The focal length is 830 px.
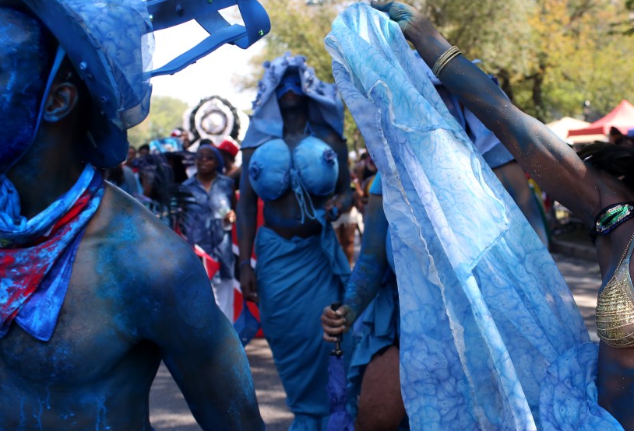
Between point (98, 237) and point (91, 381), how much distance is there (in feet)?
0.90

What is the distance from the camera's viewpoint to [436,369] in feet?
8.40

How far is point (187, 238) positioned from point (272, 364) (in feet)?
4.52

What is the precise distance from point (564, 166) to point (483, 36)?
25.4m

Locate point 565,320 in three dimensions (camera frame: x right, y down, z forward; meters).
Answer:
(0.77, 0.33, 2.52)

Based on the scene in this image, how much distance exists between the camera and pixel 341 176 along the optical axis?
216 inches

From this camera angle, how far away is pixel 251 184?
508 cm

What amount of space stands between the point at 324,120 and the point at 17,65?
3.72m

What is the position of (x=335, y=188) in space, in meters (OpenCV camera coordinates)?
(0.12, -0.17, 5.36)

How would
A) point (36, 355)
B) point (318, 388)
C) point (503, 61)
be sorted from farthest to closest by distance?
1. point (503, 61)
2. point (318, 388)
3. point (36, 355)

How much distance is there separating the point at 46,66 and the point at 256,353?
5.96 meters

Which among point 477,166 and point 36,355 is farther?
point 477,166

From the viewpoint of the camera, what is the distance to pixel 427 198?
2445 millimetres

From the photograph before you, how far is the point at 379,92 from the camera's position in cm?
256

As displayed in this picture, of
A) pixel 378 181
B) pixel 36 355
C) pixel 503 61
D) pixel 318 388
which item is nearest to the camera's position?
pixel 36 355

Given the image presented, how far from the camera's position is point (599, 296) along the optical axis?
2320 millimetres

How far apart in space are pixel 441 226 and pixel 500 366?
431mm

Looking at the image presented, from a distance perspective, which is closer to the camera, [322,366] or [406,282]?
[406,282]

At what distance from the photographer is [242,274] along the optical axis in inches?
208

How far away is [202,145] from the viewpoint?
29.1 ft

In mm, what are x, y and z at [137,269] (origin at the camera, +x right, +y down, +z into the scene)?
(-342, 104, 1609)

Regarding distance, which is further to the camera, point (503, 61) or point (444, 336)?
point (503, 61)

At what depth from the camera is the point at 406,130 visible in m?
2.50
